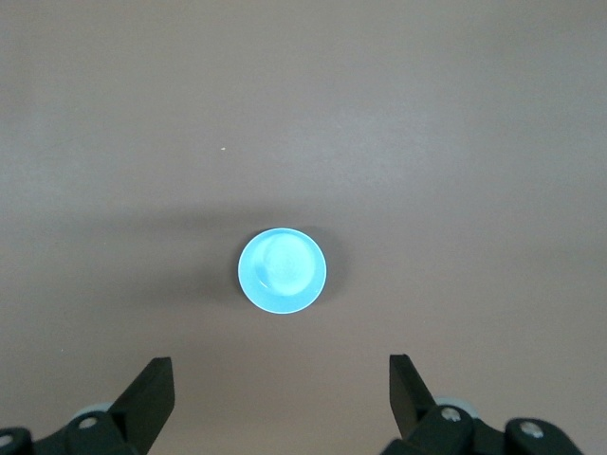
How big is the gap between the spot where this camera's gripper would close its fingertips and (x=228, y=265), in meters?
0.40

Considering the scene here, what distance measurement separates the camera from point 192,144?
0.52m

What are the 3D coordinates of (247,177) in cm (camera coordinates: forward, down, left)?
(53.0, -7.4, 8.5)

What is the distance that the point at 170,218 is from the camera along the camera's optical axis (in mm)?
536

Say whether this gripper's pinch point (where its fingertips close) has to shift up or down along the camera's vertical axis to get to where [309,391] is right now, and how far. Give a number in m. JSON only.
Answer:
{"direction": "down", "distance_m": 0.195}

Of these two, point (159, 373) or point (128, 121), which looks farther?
point (128, 121)

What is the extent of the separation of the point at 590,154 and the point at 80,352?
2.693 feet

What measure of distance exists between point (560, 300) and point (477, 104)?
1.066 ft

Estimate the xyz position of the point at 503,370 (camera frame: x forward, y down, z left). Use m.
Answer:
(0.574, 0.223, -0.311)

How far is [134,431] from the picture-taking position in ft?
0.38

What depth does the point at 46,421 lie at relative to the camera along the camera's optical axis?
572 millimetres

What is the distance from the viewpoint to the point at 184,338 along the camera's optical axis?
559 millimetres

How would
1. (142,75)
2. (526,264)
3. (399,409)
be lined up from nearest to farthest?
(399,409)
(142,75)
(526,264)

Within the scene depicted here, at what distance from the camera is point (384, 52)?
0.51m

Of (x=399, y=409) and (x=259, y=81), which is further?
(x=259, y=81)

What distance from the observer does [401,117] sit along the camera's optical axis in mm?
522

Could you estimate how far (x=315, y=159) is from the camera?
1.733 feet

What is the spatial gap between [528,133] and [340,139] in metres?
0.27

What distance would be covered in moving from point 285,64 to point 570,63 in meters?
0.40

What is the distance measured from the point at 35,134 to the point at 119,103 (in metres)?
0.13

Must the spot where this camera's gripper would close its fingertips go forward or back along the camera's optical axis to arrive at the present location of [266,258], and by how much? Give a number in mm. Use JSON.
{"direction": "forward", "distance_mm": 378}

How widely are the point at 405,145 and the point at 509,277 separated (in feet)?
0.84

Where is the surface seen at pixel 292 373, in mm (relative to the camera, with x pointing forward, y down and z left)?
(570, 224, 21)

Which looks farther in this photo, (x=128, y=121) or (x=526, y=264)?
(x=526, y=264)

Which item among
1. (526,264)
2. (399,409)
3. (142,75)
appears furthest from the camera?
(526,264)

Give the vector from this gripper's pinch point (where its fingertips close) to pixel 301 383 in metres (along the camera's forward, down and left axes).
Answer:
(0.408, 0.182, -0.003)

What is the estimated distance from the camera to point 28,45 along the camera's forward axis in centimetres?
50.3
